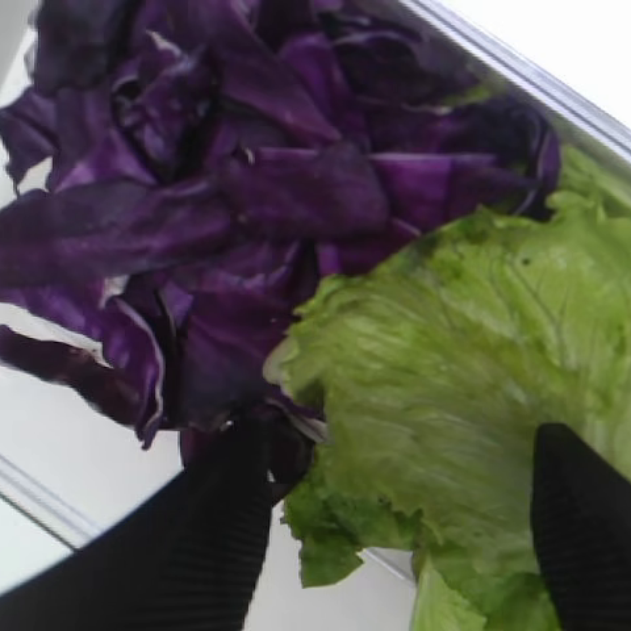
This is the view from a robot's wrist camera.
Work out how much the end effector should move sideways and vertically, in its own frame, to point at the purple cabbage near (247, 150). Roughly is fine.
3 cm to the left and 5 cm up
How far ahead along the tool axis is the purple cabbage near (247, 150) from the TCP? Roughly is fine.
4 cm
